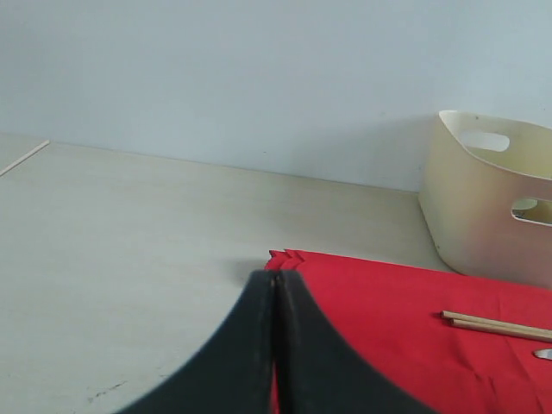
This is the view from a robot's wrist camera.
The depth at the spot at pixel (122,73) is 65.5 cm.
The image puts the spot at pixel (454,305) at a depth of 44.4 cm.
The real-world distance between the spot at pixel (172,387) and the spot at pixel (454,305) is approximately 44.1 cm.
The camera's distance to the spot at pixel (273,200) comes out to 62.2 cm.
